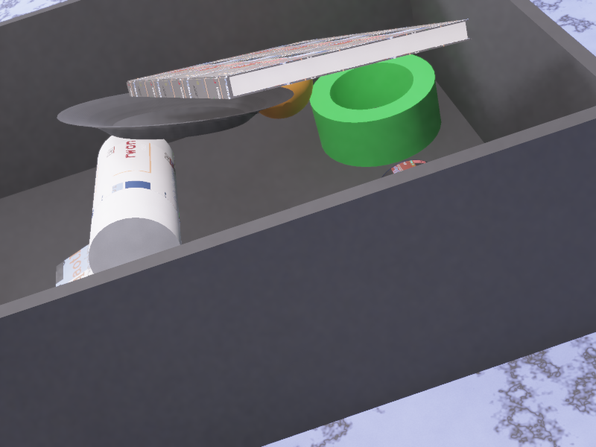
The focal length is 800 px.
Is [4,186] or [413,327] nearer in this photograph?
[413,327]

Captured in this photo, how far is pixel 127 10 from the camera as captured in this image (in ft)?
2.383

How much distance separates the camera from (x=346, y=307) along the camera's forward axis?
459 mm

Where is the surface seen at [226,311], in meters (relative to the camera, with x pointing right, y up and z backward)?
(-0.039, -0.048, -0.440)

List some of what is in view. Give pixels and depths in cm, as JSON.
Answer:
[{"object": "bottle", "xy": [133, 203], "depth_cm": 52.3}, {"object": "plate", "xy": [170, 113], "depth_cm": 65.2}, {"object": "book", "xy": [296, 62], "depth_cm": 45.0}]

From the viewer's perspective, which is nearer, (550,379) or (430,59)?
(550,379)

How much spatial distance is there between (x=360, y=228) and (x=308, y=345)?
0.087 metres

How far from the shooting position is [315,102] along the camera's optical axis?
2.359 ft

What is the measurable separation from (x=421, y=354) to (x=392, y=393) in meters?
0.036

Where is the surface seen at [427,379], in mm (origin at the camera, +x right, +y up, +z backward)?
(83, -100, -515)

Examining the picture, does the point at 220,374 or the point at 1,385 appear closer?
the point at 1,385

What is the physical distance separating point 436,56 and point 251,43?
0.579 feet

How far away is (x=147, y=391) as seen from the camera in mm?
464

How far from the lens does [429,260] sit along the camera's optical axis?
0.451m

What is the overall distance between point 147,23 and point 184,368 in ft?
1.288

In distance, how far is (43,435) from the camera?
467mm

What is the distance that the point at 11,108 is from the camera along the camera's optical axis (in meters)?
0.758

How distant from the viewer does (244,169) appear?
2.464ft
